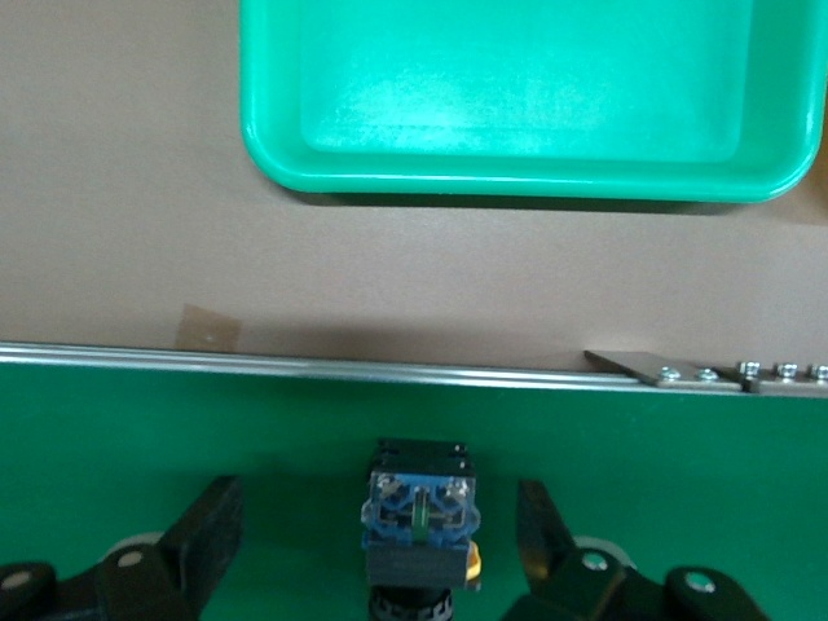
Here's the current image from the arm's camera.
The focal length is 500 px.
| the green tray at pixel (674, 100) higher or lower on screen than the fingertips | higher |
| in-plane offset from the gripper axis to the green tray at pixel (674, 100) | 13 cm right, 15 cm up |
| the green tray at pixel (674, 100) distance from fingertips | 22 cm |
